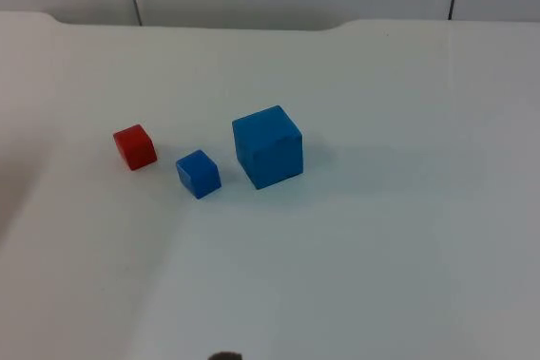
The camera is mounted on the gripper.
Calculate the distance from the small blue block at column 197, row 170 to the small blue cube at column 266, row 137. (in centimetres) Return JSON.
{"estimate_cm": 7.0}
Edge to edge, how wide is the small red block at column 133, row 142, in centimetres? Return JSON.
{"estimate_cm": 3.1}
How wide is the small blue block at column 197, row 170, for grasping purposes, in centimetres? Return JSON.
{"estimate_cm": 3.7}
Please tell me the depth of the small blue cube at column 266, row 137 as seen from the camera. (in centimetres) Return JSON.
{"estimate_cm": 51.9}
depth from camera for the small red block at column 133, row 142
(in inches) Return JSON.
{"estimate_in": 22.0}
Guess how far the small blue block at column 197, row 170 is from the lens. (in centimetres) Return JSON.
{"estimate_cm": 52.9}
